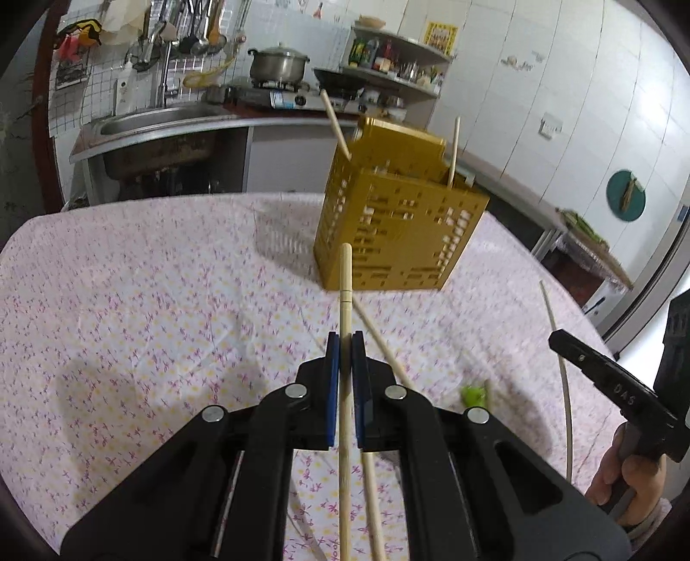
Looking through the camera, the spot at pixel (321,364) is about 9.7 cm away.
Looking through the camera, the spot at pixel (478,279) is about 35.9 cm away.
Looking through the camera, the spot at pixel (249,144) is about 82.5 cm away.
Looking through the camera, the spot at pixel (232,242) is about 28.4 cm away.
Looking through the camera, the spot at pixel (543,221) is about 101.1 cm away.
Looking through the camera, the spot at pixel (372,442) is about 6.6 cm away.
